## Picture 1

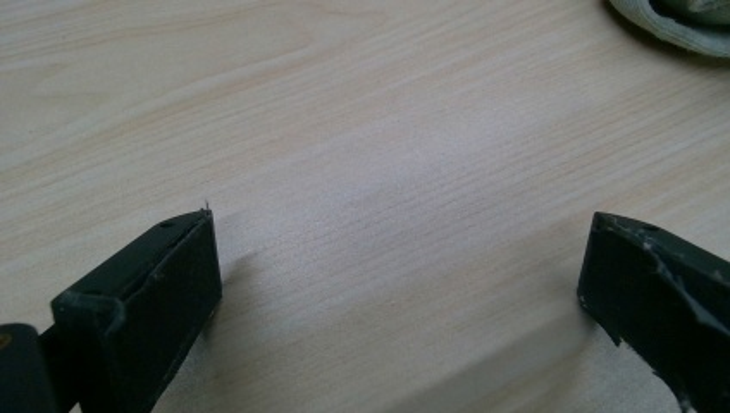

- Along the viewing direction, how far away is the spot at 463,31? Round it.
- Roughly 14 centimeters
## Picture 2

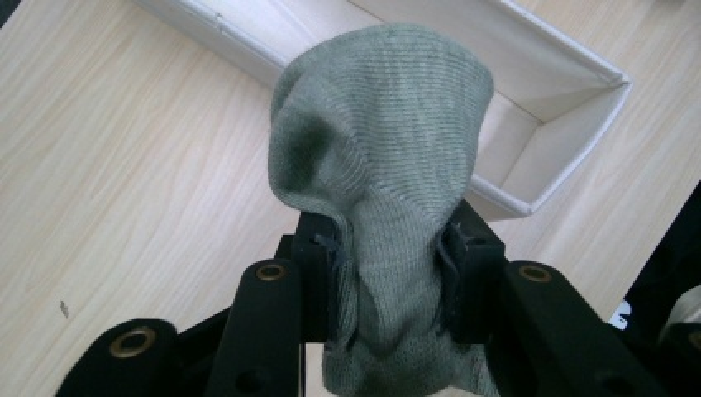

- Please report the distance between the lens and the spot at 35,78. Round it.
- Roughly 34 centimeters
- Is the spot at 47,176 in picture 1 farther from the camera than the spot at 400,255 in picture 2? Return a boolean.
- True
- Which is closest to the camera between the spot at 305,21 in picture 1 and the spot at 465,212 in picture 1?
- The spot at 465,212 in picture 1
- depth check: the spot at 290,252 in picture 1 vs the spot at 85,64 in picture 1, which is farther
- The spot at 85,64 in picture 1
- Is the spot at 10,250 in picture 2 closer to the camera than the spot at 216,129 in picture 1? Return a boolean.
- False
